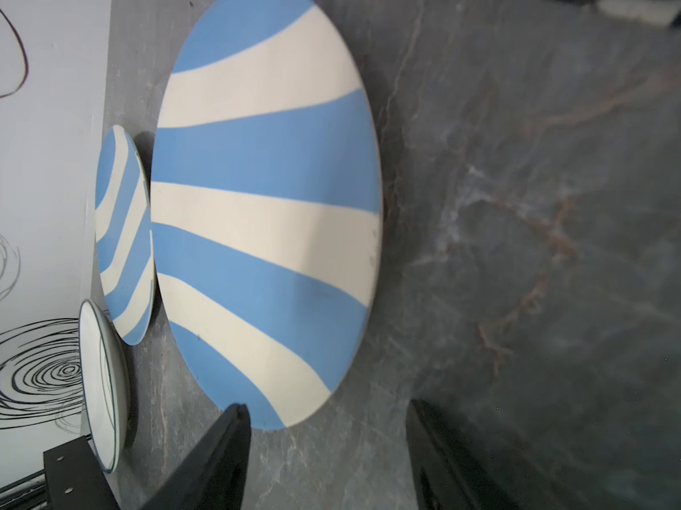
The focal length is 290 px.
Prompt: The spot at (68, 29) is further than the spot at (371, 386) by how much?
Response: The gap is 19.0 centimeters.

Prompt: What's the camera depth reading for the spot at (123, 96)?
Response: 27.7 centimeters, roughly.

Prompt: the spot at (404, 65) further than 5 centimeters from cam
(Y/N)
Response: Y

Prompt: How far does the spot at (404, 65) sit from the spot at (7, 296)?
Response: It comes to 64.3 centimeters.

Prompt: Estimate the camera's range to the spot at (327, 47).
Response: The spot at (327, 47) sits about 10.0 centimeters away.

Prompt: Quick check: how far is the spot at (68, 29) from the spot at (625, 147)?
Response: roughly 48.1 centimeters

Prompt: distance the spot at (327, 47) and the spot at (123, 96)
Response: Just about 29.0 centimeters.

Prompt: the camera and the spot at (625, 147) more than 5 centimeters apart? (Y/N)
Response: Y

